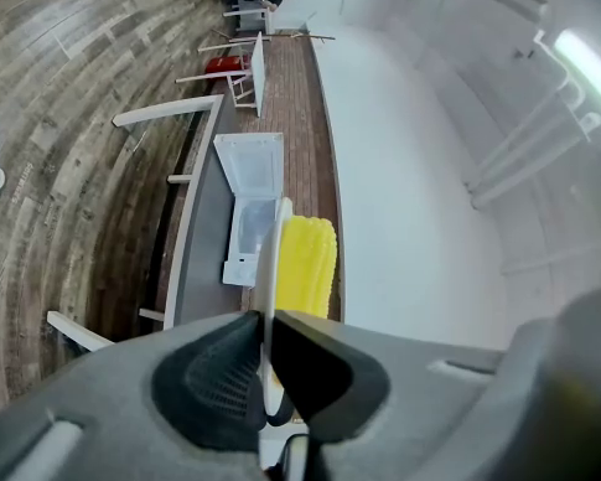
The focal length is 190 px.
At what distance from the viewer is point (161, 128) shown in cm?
107.2

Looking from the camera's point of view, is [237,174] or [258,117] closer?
[237,174]

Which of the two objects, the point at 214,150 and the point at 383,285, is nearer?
the point at 214,150

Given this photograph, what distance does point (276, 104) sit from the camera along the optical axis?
1.688 meters

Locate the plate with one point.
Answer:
[270, 260]

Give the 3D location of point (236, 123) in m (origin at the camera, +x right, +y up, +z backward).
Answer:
(-0.311, 0.597, -0.801)

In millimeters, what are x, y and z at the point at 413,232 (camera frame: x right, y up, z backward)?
(837, 48, -1323)

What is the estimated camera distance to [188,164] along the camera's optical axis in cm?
139.4

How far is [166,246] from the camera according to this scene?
1.212 m

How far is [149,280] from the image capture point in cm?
112.8

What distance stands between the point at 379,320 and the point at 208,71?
3.050 metres

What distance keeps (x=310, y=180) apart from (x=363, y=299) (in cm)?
96.9

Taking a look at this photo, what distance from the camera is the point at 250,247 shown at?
872 mm

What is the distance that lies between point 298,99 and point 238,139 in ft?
5.567

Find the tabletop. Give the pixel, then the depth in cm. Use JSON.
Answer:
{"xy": [193, 258], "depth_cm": 50.4}

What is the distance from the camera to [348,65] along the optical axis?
6.087ft

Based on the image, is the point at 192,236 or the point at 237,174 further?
the point at 237,174

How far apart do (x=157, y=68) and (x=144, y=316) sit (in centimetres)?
193.3

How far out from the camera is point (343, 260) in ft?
4.051
